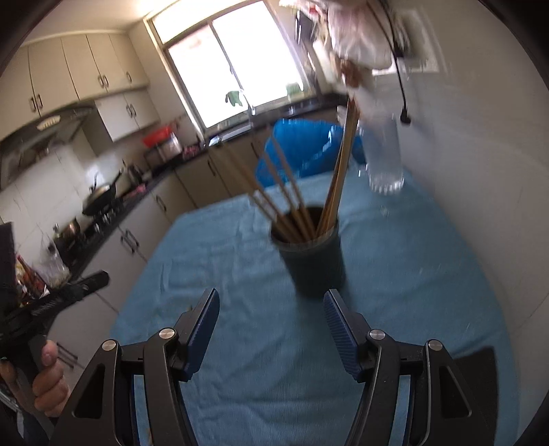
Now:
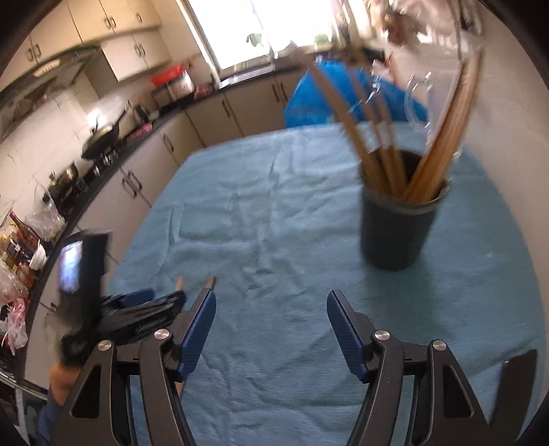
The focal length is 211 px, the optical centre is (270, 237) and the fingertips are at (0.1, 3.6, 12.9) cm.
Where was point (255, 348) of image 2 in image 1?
[217, 361]
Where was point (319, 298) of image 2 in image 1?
[263, 324]
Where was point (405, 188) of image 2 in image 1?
[314, 233]
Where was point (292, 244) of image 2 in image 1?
[246, 287]
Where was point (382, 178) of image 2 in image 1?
[296, 232]
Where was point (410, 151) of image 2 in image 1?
[315, 206]
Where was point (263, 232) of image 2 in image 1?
[226, 280]
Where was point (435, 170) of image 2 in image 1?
[329, 213]
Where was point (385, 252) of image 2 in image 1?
[313, 285]
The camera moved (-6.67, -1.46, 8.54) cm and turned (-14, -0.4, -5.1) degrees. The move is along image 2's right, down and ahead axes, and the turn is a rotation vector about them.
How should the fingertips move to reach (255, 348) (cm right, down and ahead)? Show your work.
Match in image 1: (217, 361)
Lens distortion: too large to triangulate
Depth ≈ 19.1 cm
Right of the camera ≈ -1.5 cm
Down from the camera ≈ 11.1 cm
From the fingertips = (right, down, depth) - fingertips = (-1.5, 11.1, 19.1) - (0.1, 3.6, 12.9) = (-1.6, 7.5, 6.2) cm
Would closing now pinch that exact spot? no
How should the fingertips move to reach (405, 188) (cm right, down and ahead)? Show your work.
Match in image 1: (314, 233)
Lens distortion: too large to triangulate
Depth ≈ 16.6 cm
Right of the camera ≈ 12.8 cm
Down from the camera ≈ -4.7 cm
From the fingertips = (right, down, depth) - fingertips = (12.8, -4.7, 16.6) - (0.1, 3.6, 12.9) = (12.7, -8.3, 3.7) cm
Would closing now pinch that exact spot? no
